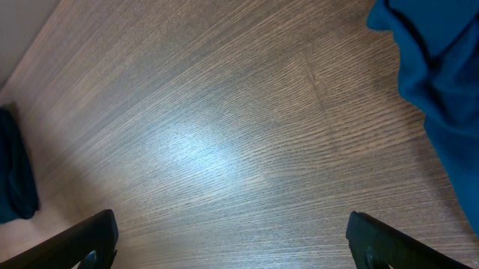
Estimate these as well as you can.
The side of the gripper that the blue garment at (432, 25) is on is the right.
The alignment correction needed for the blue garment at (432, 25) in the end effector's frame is 107 mm to the right and 70 mm up.
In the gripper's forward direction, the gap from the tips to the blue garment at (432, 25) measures 74 mm.
